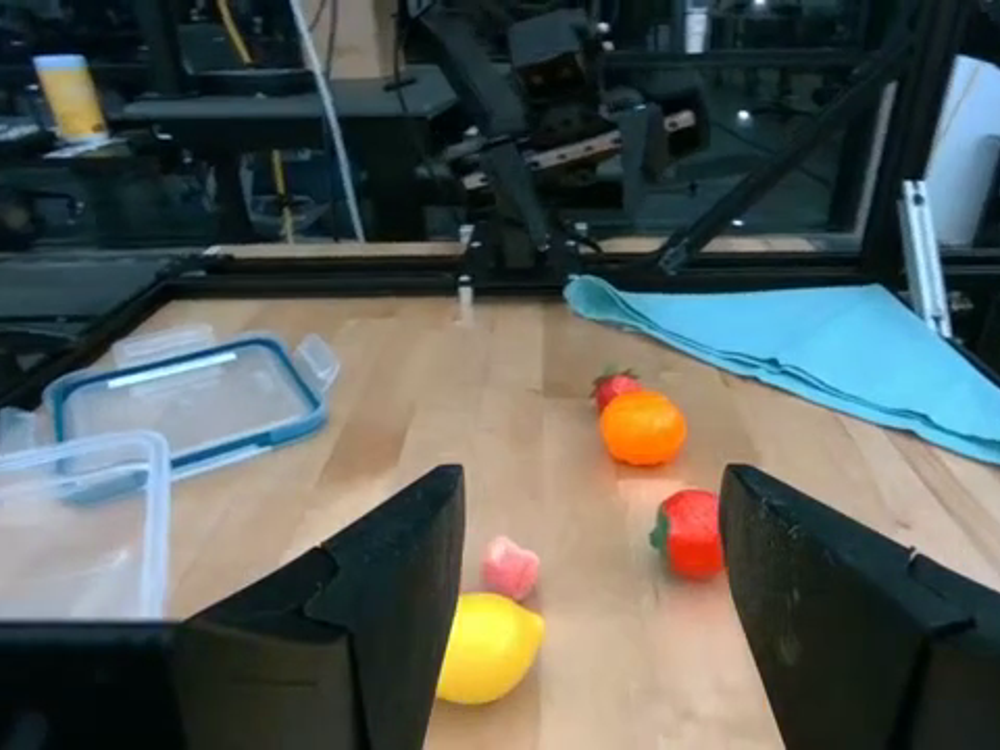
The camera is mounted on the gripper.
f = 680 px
Where the container located at [226, 396] is the reference, is the orange fruit located at [642, 423] right or left of it in the photo? -> right
Does the orange fruit located at [642, 423] come in narrower than 4 cm? (yes/no) -> no
